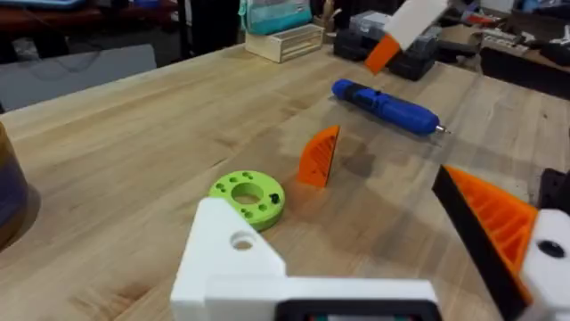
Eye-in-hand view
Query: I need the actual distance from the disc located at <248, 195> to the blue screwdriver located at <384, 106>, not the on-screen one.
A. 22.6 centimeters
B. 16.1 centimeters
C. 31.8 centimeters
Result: C
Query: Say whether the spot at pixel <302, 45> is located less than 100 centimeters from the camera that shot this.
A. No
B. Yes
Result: B
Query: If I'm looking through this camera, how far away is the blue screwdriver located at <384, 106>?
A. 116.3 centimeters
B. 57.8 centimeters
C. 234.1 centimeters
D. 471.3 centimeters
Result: B
